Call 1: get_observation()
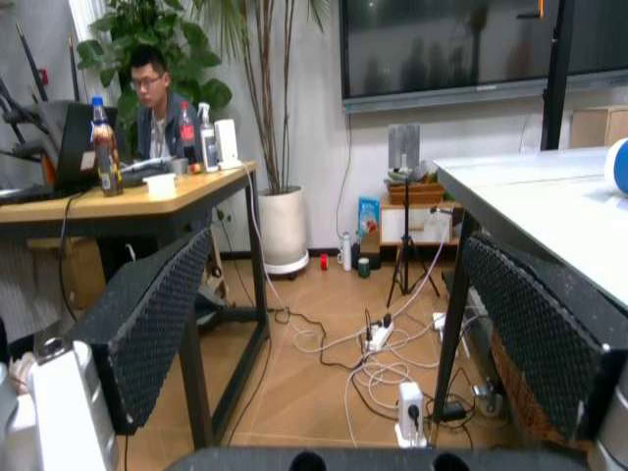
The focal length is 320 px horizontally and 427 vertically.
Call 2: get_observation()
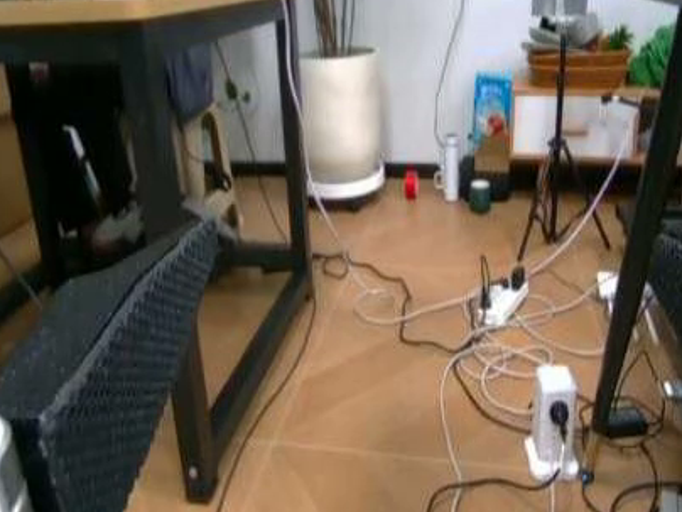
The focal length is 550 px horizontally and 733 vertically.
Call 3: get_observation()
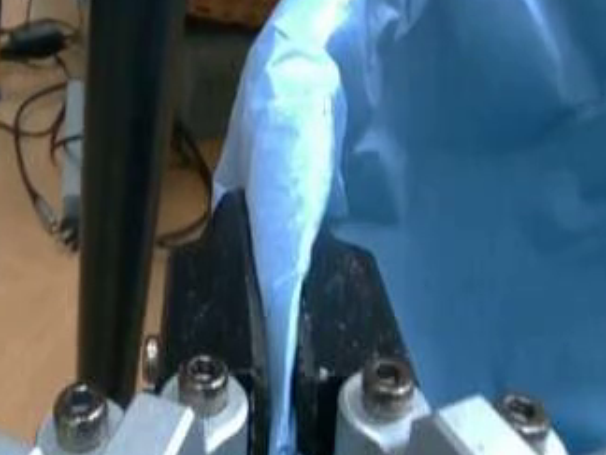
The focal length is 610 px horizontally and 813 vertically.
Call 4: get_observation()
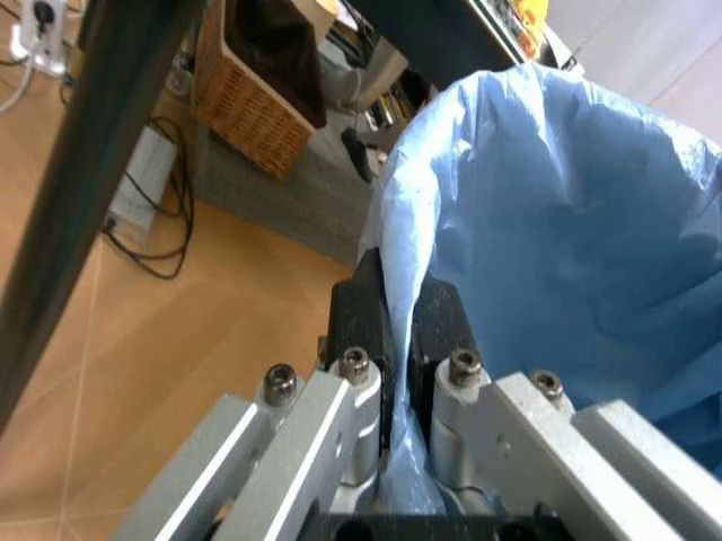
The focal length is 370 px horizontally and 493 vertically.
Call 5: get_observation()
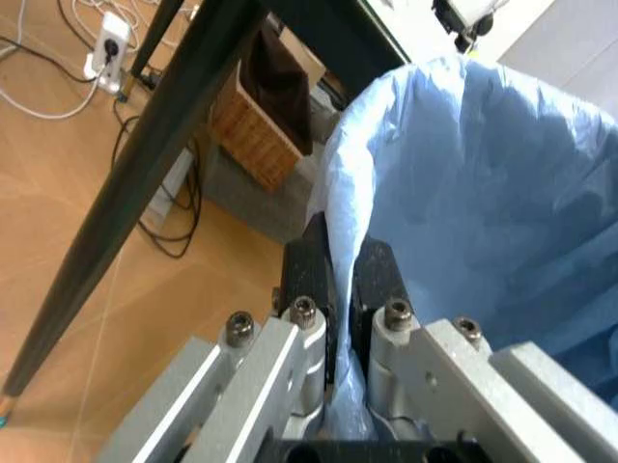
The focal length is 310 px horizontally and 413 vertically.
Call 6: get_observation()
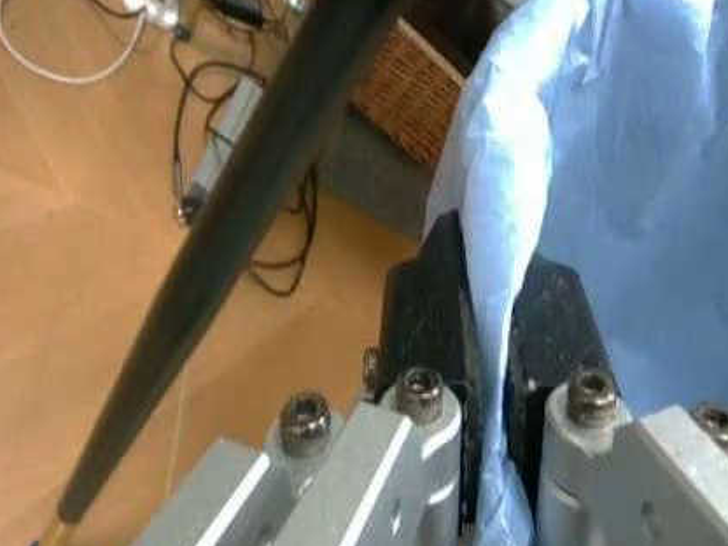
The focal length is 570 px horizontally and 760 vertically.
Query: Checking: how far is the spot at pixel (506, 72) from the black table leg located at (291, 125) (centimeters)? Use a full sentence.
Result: The distance of the spot at pixel (506, 72) from the black table leg located at (291, 125) is about 26 centimetres.
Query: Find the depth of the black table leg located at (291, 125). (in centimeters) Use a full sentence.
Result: The estimated depth of the black table leg located at (291, 125) from the camera is 36 centimetres.
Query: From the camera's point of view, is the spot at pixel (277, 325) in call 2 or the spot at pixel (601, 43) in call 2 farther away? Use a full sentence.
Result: Of the spot at pixel (601, 43) in call 2 and the spot at pixel (277, 325) in call 2, the more distant from the viewpoint is the spot at pixel (601, 43) in call 2.
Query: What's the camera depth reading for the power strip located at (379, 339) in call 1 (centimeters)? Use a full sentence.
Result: The camera is separated from the power strip located at (379, 339) in call 1 by 162 centimetres.
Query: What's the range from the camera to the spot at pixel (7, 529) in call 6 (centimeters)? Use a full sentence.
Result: From where the picture was taken, the spot at pixel (7, 529) in call 6 is about 69 centimetres away.
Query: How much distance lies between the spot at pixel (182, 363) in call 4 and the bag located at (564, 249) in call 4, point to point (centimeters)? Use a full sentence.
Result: A string stretched from the spot at pixel (182, 363) in call 4 to the bag located at (564, 249) in call 4 would measure 80 centimetres.
